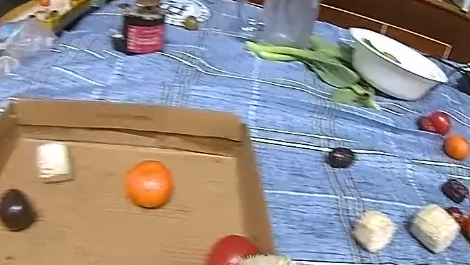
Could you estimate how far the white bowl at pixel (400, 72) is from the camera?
47.8 centimetres

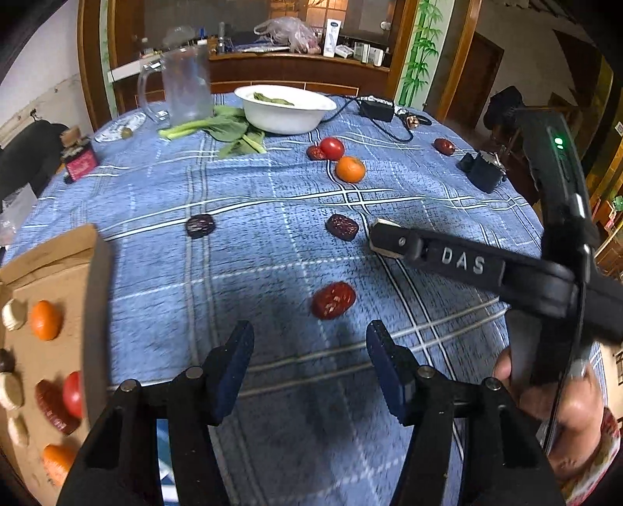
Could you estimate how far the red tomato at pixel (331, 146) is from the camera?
26.7 centimetres

